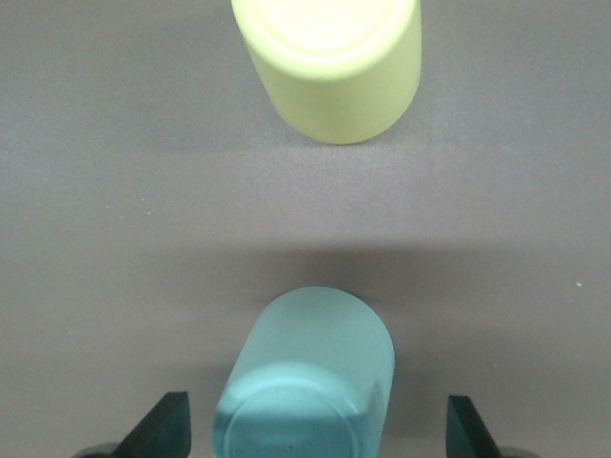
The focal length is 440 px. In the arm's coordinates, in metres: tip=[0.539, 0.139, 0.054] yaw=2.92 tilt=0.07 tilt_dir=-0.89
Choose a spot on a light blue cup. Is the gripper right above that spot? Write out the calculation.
Light blue cup: at (305, 398)
Spot straight below the gripper: (323, 406)
Offset right in the picture ≈ -0.002 m
Offset up in the picture ≈ 0.015 m
Picture right, in the arm's axes = (cos(yaw), sin(yaw)) = (cos(2.92), sin(2.92)) = (-0.976, 0.220)
Picture up, in the arm's axes = (-sin(yaw), cos(yaw)) = (-0.220, -0.976)
Move = offset right · picture right + offset up · picture up = -0.002 · (-0.976, 0.220) + 0.015 · (-0.220, -0.976) = (-0.001, -0.015) m
Goal = tip + move = (0.539, 0.139) + (-0.001, -0.015) = (0.538, 0.124) m
Distance to move = √((-0.001)² + (-0.015)²) = 0.015 m
Lined up (within 0.02 m)? 0.015 < 0.02, so yes
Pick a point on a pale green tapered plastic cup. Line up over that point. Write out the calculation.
Pale green tapered plastic cup: at (332, 39)
Spot straight below the gripper: (323, 406)
Offset right in the picture ≈ 0.008 m
Offset up in the picture ≈ 0.123 m
Picture right, in the arm's axes = (cos(yaw), sin(yaw)) = (cos(2.92), sin(2.92)) = (-0.976, 0.220)
Picture up, in the arm's axes = (-sin(yaw), cos(yaw)) = (-0.220, -0.976)
Move = offset right · picture right + offset up · picture up = 0.008 · (-0.976, 0.220) + 0.123 · (-0.220, -0.976) = (-0.035, -0.118) m
Goal = tip + move = (0.539, 0.139) + (-0.035, -0.118) = (0.504, 0.021) m
Distance to move = √((-0.035)² + (-0.118)²) = 0.123 m
Already lined up (within 0.02 m)? 0.123 ≥ 0.02, so no
